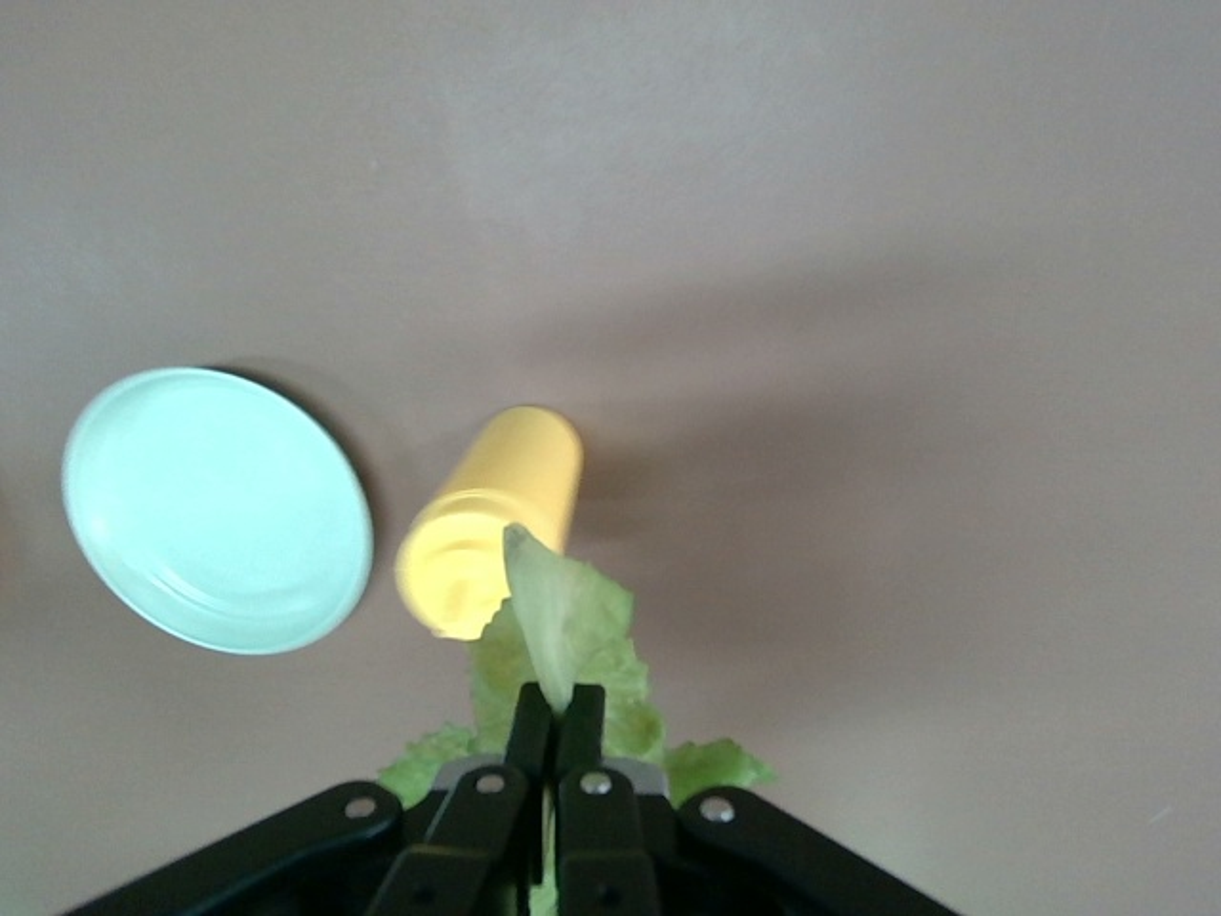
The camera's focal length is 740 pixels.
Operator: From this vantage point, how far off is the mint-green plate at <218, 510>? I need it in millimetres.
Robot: 488 mm
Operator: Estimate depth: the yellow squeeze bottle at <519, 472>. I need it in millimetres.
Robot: 359 mm
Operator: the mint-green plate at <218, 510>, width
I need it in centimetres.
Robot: 20 cm
